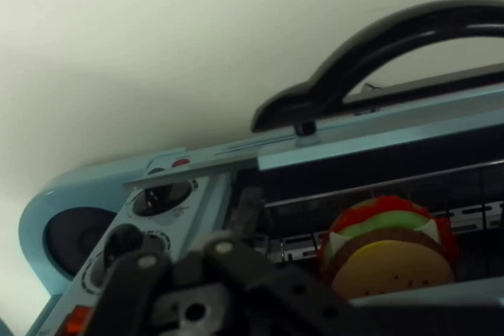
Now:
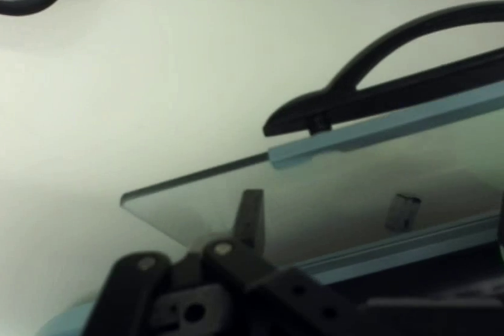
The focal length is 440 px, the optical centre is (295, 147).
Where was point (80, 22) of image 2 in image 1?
out of view
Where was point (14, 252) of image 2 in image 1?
[21, 117]
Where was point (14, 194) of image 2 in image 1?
[21, 61]
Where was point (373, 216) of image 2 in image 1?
hidden
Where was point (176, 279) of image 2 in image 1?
on the gripper
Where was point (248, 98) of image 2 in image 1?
out of view
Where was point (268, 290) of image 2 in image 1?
on the gripper
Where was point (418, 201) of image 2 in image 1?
hidden
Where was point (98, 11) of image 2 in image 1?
out of view
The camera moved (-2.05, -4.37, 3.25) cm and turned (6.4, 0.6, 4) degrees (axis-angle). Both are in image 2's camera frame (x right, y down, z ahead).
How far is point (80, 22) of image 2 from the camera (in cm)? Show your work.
Match in image 1: out of view, so can't triangulate
Depth ≈ 25.2 cm
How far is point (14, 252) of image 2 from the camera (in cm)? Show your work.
Match in image 1: (21, 117)
Lens distortion: small
With the camera's turn undone = (21, 117) rotated by (-6.4, -0.6, -4) degrees = (15, 186)
Shift in y = 186 - 252 = -66 px
Pixels from centre = 186 - 147 = 39 px
Depth = (focal length · move down - pixels from centre · move ahead) / shift = (440 · (-4.37) - 39 · 3.25) / (-66) = (-1922.8 - 126.75) / (-66) = -2049.55 / (-66) = 31.1 cm
